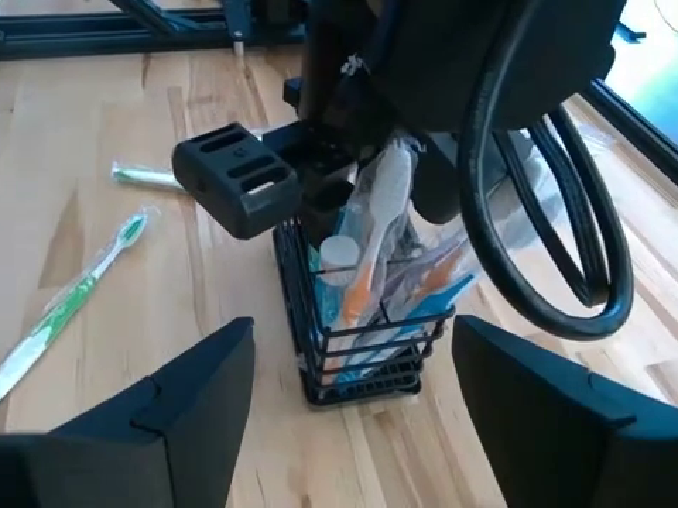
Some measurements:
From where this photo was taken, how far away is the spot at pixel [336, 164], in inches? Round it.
9 inches.

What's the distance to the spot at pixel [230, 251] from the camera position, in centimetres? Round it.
38 centimetres.

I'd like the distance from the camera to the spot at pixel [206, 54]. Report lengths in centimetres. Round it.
57 centimetres.

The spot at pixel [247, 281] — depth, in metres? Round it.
0.36 metres.

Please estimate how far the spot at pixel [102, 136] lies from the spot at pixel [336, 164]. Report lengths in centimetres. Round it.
35 centimetres.

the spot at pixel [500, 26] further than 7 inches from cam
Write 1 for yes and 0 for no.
0

